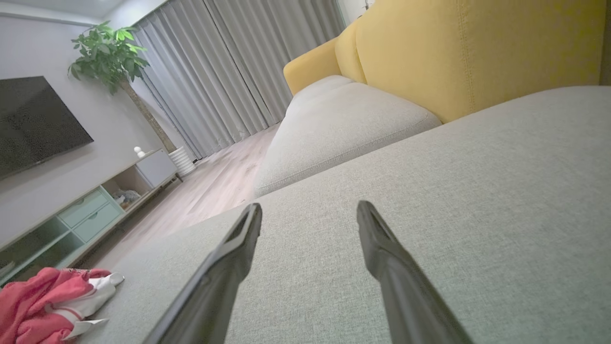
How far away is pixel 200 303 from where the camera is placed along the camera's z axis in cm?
6.2

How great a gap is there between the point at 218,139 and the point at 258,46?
1.557 meters

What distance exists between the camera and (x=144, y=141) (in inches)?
123.86

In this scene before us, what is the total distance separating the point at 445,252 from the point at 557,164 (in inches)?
6.17

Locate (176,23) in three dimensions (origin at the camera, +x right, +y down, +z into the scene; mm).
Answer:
(-1799, -2338, 3195)

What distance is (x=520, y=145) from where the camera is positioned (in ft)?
0.894

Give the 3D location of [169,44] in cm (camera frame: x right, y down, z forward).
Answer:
(-196.6, -211.0, 331.0)

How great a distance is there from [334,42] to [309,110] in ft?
6.078

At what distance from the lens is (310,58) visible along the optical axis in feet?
8.513

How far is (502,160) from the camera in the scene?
26.2 centimetres

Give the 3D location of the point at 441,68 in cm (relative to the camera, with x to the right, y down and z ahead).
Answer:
(31.7, -28.9, 54.3)

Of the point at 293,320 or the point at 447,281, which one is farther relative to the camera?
the point at 293,320

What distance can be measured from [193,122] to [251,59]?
1.374 metres

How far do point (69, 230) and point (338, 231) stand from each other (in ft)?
7.701

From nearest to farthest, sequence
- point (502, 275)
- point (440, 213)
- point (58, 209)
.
point (502, 275), point (440, 213), point (58, 209)

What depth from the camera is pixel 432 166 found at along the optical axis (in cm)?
30.9

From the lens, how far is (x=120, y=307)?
357mm

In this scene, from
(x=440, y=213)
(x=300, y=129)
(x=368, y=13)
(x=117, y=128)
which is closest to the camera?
(x=440, y=213)

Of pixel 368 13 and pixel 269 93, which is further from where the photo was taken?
pixel 269 93

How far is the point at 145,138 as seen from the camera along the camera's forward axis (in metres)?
3.164

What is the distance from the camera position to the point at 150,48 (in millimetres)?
3325

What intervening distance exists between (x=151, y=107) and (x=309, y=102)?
127.08 inches

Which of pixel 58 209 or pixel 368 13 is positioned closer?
pixel 368 13
